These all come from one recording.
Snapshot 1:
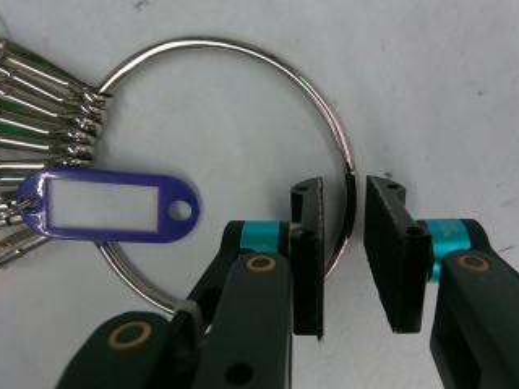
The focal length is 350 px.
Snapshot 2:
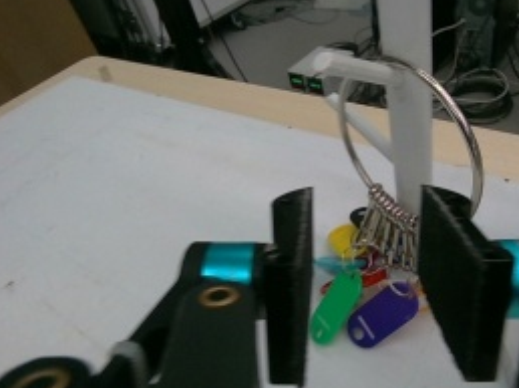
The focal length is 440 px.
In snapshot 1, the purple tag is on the left.
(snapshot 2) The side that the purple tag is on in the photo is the right.
